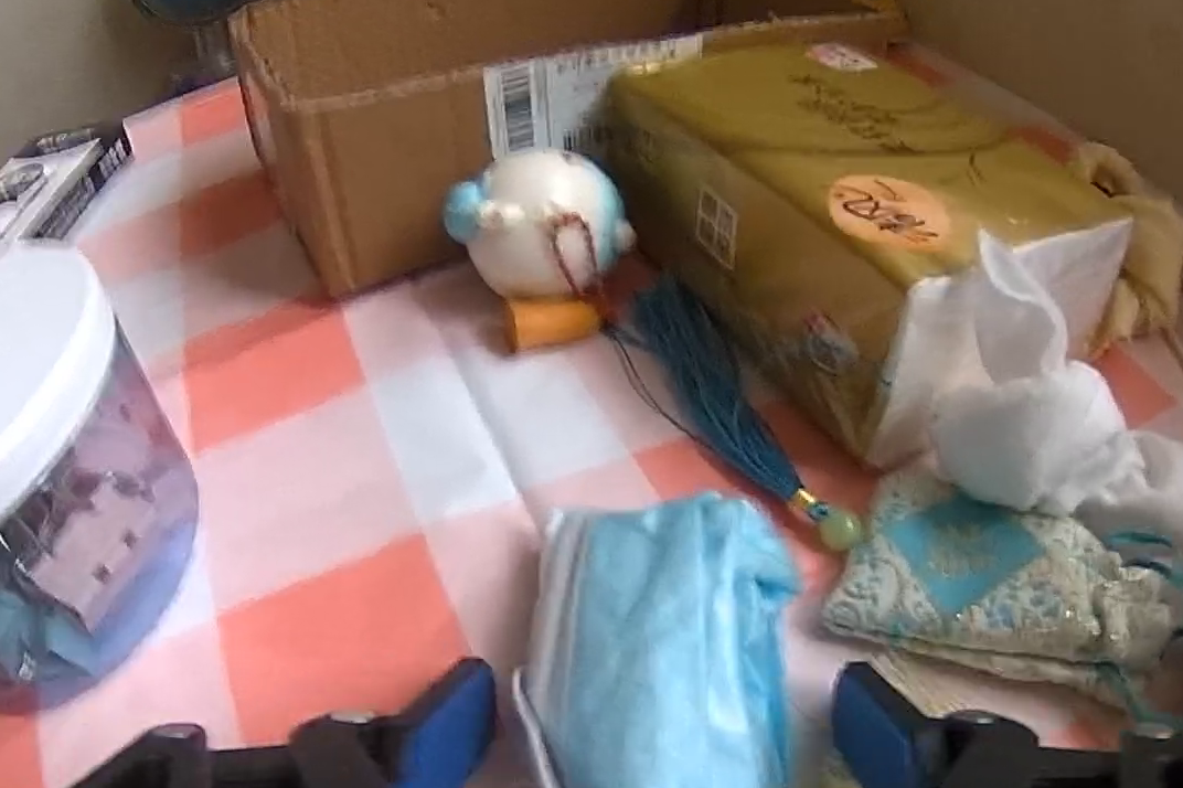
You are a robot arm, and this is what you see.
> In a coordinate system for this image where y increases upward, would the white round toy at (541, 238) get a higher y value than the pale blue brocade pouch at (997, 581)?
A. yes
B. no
A
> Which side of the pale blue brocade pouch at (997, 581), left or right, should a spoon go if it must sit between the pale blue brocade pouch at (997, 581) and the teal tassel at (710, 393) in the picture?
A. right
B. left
B
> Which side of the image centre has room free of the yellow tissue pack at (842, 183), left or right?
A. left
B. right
A
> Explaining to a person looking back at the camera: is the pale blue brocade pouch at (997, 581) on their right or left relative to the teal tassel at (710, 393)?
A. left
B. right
A
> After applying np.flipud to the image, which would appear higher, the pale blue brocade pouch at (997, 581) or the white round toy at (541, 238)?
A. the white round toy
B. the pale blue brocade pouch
B
